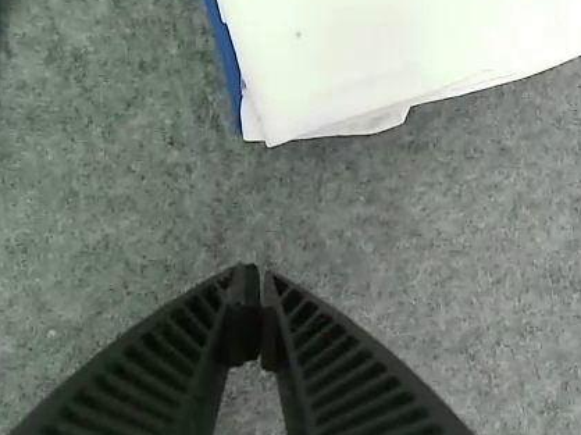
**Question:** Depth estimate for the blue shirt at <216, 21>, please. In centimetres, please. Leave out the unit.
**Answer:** 24.8

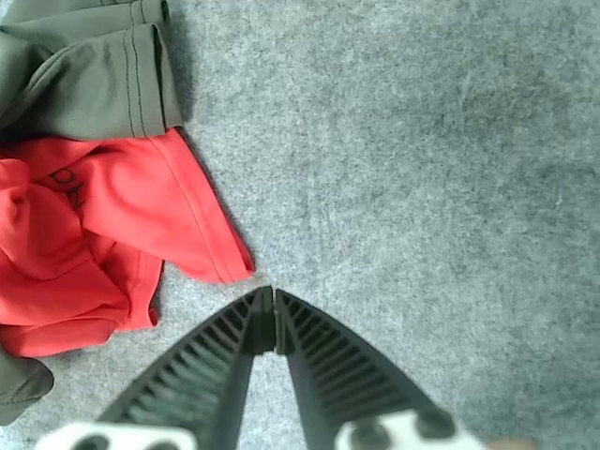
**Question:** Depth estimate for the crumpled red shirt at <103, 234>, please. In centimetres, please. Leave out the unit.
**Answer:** 25.9

